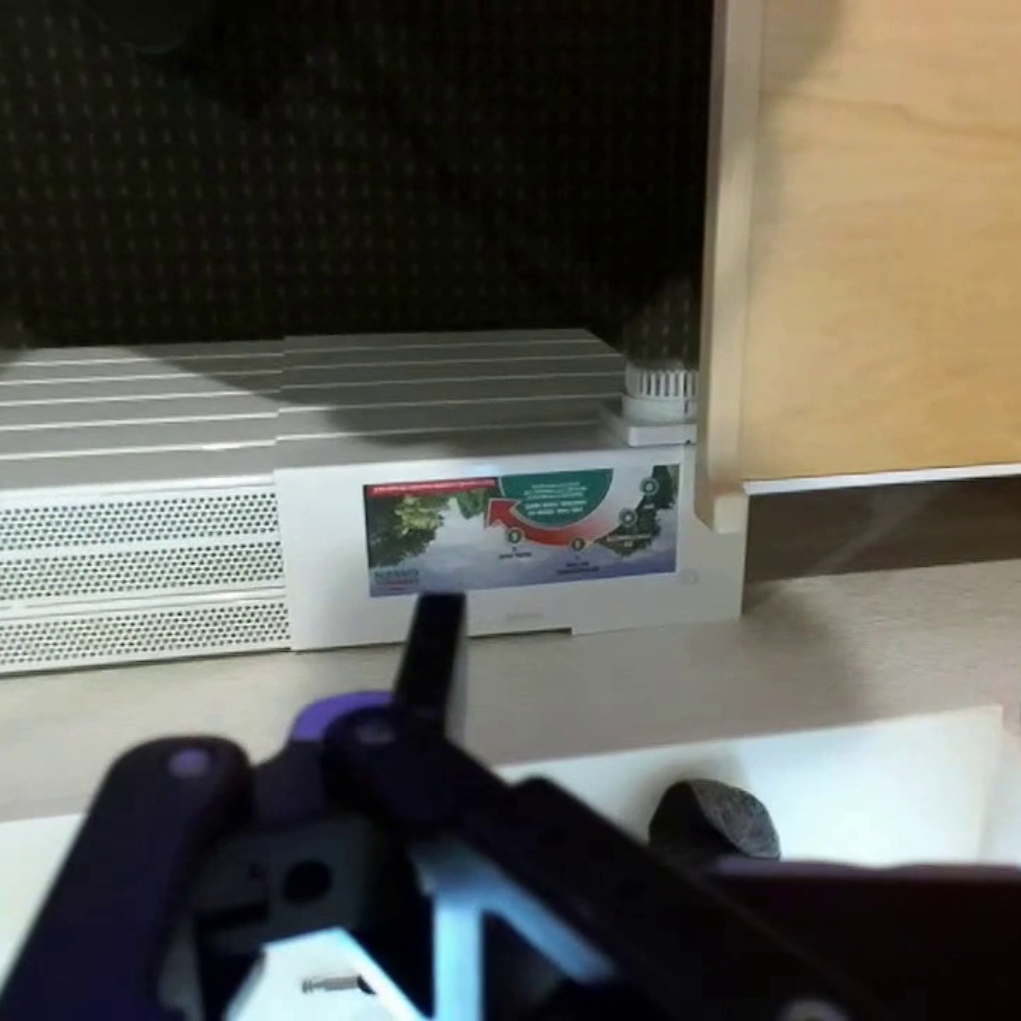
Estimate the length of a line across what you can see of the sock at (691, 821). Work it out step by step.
True size ~ 6.3 cm
Edge pixels: (649, 824), (769, 816)
Size in pixels = sqrt((769 - 649)**2 + (824 - 816)**2) = 120 px
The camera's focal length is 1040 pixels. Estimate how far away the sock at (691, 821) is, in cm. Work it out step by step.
Depth = focal length * true size / size in pixels = 1040 * 6.3 / 120 = 54.6 cm
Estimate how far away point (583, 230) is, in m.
1.199
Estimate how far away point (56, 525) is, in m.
0.602
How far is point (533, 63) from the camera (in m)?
1.128
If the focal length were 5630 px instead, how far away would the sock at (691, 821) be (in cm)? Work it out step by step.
Depth = focal length * true size / size in pixels = 5630 * 6.3 / 120 = 295.6 cm
